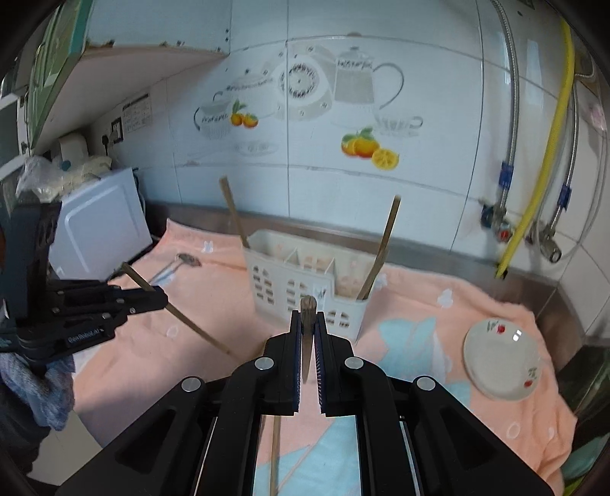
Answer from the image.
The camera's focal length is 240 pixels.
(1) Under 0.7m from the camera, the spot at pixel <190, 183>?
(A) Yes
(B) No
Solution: (A) Yes
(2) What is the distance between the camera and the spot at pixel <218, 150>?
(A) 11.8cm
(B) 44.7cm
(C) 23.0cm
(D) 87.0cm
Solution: (B) 44.7cm
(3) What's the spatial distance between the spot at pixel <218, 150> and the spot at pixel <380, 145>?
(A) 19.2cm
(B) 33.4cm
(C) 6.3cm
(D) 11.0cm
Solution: (B) 33.4cm
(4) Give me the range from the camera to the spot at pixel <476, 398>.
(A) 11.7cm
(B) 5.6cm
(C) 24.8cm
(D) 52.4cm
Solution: (C) 24.8cm
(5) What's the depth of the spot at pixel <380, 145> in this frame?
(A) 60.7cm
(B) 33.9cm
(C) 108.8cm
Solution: (B) 33.9cm
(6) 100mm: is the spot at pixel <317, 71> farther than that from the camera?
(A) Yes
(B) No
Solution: (A) Yes
